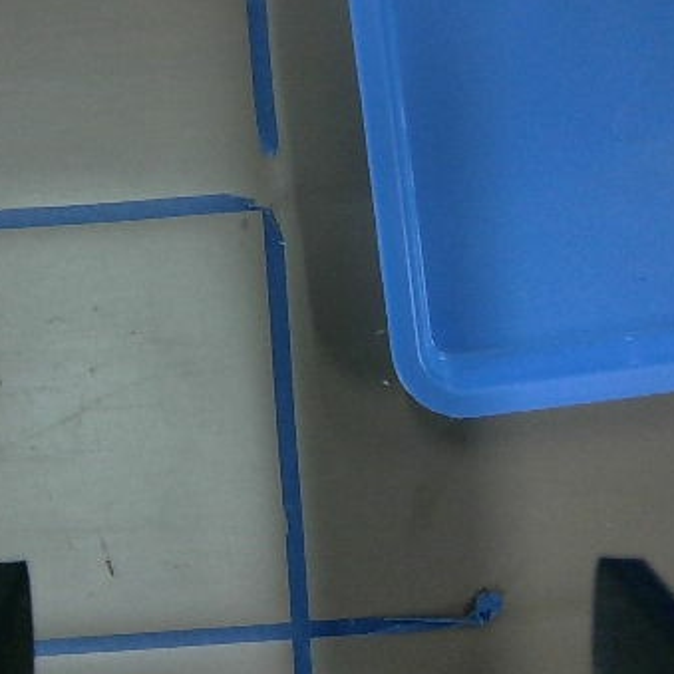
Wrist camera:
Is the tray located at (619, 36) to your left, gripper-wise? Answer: nope
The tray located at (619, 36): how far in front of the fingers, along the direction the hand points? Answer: 0.32 m
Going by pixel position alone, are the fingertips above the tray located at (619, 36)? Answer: nope
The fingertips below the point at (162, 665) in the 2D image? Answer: nope
